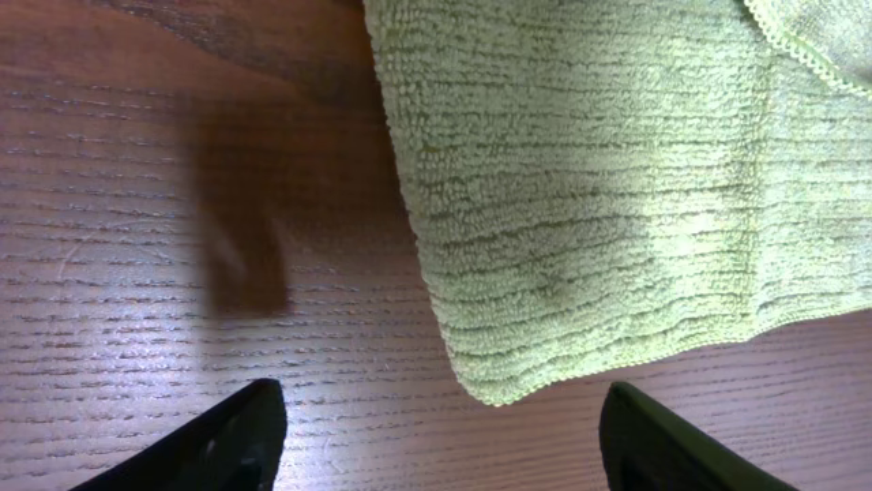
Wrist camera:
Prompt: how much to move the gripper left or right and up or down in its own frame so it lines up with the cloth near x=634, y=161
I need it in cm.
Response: 6.1 right, 3.6 up

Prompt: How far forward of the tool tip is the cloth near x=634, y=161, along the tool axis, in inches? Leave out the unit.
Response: 2.5

